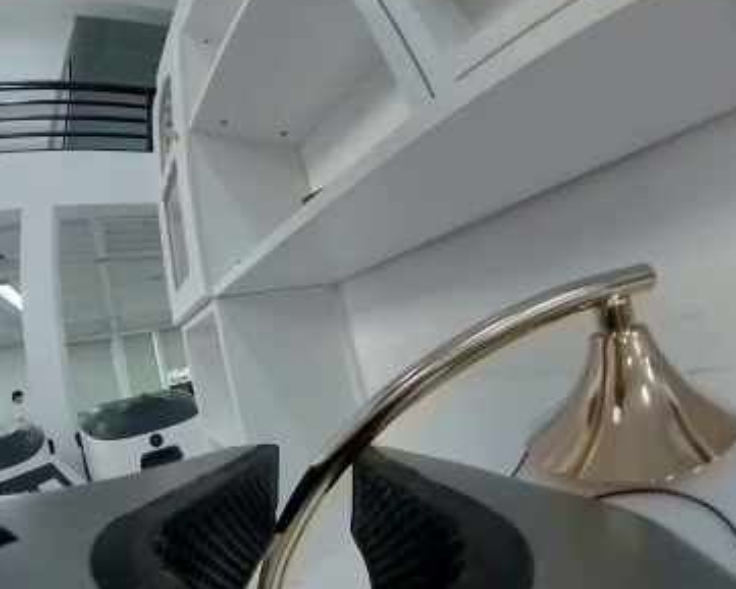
Depth reading at the spot at pixel [343, 284]? Use cm.
59.3 cm
Depth reading at the spot at pixel [478, 231]? Use cm.
39.9 cm
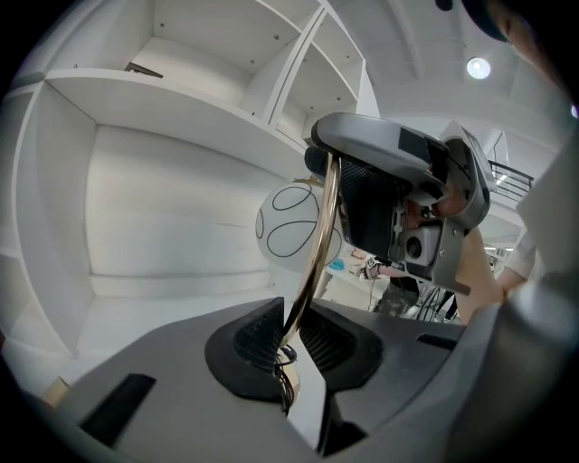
Depth reading at the spot at pixel [184, 278]? Use cm.
38.1 cm
Depth reading at the spot at pixel [249, 129]? Use cm.
20.6 cm
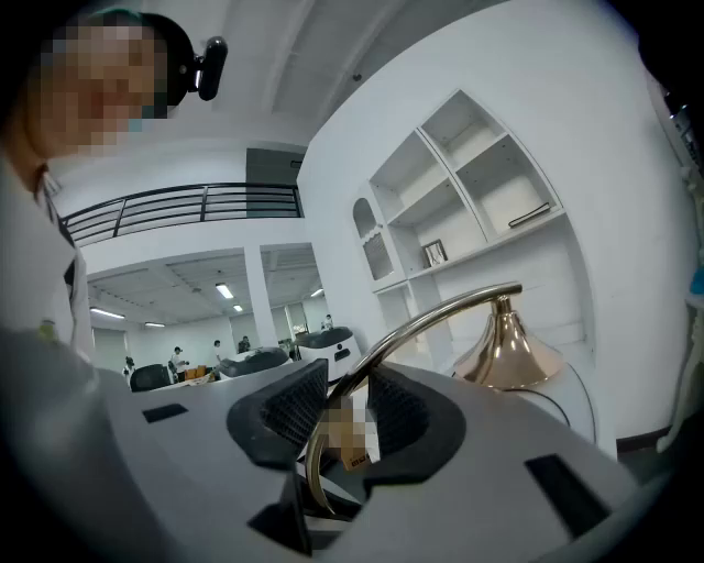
Depth reading at the spot at pixel [230, 222]? Use cm.
204.7 cm
Depth reading at the spot at pixel [317, 350]? Use cm.
133.1 cm
